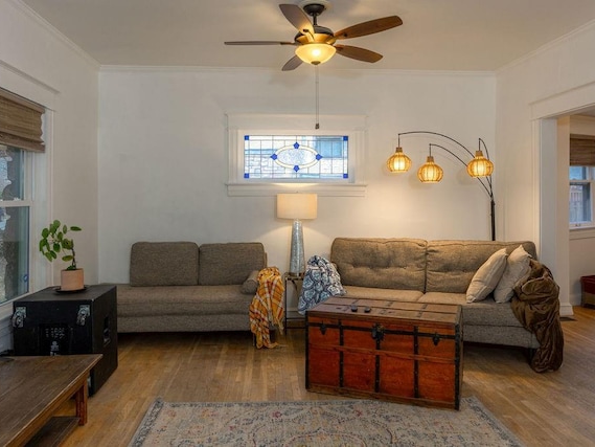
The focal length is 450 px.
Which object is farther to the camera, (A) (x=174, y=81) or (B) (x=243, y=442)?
(A) (x=174, y=81)

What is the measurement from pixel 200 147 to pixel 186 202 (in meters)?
0.61

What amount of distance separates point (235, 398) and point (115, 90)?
3435mm

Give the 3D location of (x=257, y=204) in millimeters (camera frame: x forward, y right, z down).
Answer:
(4771, -428, -202)

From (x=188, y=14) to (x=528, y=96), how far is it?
10.8 feet

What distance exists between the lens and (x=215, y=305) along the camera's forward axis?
152 inches

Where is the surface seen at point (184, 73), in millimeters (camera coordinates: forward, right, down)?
(4688, -1197, -1584)

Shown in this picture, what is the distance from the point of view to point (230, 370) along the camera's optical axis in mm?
3395

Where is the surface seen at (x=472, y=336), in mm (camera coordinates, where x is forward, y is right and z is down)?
(3624, 1402, 908)

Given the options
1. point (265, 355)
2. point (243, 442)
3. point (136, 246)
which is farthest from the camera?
point (136, 246)

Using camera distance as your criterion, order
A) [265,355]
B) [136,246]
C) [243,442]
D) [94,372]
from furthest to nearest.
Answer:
[136,246] > [265,355] > [94,372] > [243,442]

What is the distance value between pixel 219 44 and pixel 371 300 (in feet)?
8.57

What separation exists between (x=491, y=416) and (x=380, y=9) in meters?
2.83

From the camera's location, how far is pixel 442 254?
4.25m

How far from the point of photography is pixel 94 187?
4.53 metres

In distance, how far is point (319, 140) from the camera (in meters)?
4.86

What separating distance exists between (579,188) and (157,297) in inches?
218

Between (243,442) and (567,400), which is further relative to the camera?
(567,400)

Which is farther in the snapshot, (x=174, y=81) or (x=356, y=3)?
(x=174, y=81)

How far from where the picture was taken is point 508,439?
2.40 meters

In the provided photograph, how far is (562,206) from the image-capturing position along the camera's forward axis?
523 centimetres

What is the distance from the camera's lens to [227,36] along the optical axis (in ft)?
12.5

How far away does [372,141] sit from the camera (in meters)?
4.89
